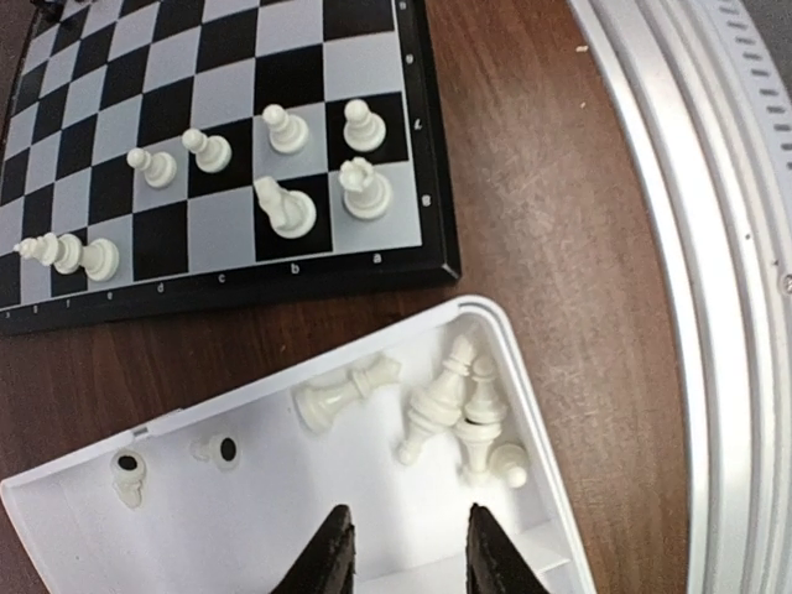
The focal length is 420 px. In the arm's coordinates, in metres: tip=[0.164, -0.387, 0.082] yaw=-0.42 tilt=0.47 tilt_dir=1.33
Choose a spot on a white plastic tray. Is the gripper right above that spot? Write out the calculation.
White plastic tray: pixel (210, 531)
Where the gripper would land: (426, 450)
Gap right in the picture ~ -0.103 m
Gap up in the picture ~ -0.051 m
Picture right, in the arm's axes = (cos(yaw), sin(yaw)) = (cos(-0.42), sin(-0.42)) = (0.913, -0.408)
Picture up, in the arm's axes = (-sin(yaw), cos(yaw)) = (0.408, 0.913)
Move = gap right * picture right + gap up * picture up = -0.103 * (0.913, -0.408) + (-0.051) * (0.408, 0.913) = (-0.115, -0.005) m
New position = tip + move = (0.164, -0.387) + (-0.115, -0.005) = (0.049, -0.392) m
Distance to move = sqrt((-0.115)**2 + (-0.005)**2) = 0.115 m
Lined up (within 0.02 m)? 0.115 >= 0.02, so no
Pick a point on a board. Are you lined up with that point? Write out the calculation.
Board: pixel (130, 73)
Where the gripper would land: (426, 450)
Gap right in the picture ~ -0.150 m
Gap up in the picture ~ 0.176 m
Picture right, in the arm's axes = (cos(yaw), sin(yaw)) = (cos(-0.42), sin(-0.42)) = (0.913, -0.408)
Picture up, in the arm's axes = (-sin(yaw), cos(yaw)) = (0.408, 0.913)
Move = gap right * picture right + gap up * picture up = -0.150 * (0.913, -0.408) + 0.176 * (0.408, 0.913) = (-0.065, 0.222) m
New position = tip + move = (0.164, -0.387) + (-0.065, 0.222) = (0.099, -0.165) m
Distance to move = sqrt((-0.065)**2 + 0.222**2) = 0.231 m
Lined up (within 0.02 m)? 0.231 >= 0.02, so no
